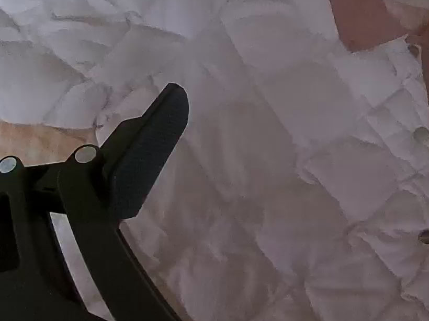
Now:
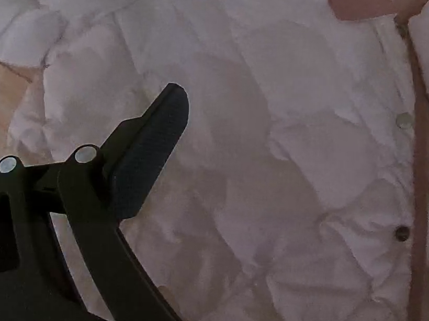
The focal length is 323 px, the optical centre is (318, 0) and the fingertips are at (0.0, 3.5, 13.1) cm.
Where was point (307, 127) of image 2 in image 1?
[330, 152]
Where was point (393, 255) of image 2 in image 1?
[419, 257]
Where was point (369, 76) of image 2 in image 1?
[384, 100]
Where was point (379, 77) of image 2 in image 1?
[394, 98]
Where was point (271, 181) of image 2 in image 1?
[301, 203]
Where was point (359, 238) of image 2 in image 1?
[385, 244]
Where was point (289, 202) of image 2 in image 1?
[319, 218]
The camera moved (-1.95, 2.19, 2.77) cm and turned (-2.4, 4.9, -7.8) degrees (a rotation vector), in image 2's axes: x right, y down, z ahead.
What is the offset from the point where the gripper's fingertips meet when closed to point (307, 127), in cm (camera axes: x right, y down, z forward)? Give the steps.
Match in image 1: (330, 152)
Lens distortion: noticeable, but triangulation still works here
With the camera's turn undone = (330, 152) rotated by (2.4, -4.9, 7.8) degrees = (283, 135)
Parallax in x = 283 − 307 = -24 px
Pixels from centre = 283 − 318 = -35 px
Depth = (focal length × move right − pixels from centre × move ahead) / parallax = (323 × (-1.95) − (-35) × 2.77) / (-24) = (-629.85 − (-96.95)) / (-24) = -532.9 / (-24) = 22.2 cm
Right of the camera ≈ -0.8 cm
Down from the camera ≈ 9.3 cm
From the fingertips = (right, down, depth) − fingertips = (-0.8, 9.3, 22.2) − (0.0, 3.5, 13.1) = (-0.8, 5.8, 9.1) cm
If I closed now, would that point be between the fingertips? no
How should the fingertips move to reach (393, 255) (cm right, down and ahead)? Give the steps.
Match in image 1: (419, 257)
Lens distortion: noticeable, but triangulation still works here
With the camera's turn undone = (419, 257) rotated by (2.4, -4.9, 7.8) degrees = (354, 240)
Parallax in x = 354 − 393 = -39 px
Pixels from centre = 354 − 318 = 36 px
Depth = (focal length × move right − pixels from centre × move ahead) / parallax = (323 × (-1.95) − 36 × 2.77) / (-39) = (-629.85 − 99.72) / (-39) = -729.57 / (-39) = 18.7 cm
Right of the camera ≈ 5.9 cm
Down from the camera ≈ 19.9 cm
From the fingertips = (right, down, depth) − fingertips = (5.9, 19.9, 18.7) − (0.0, 3.5, 13.1) = (5.9, 16.4, 5.6) cm
If I closed now, would that point be between the fingertips? no
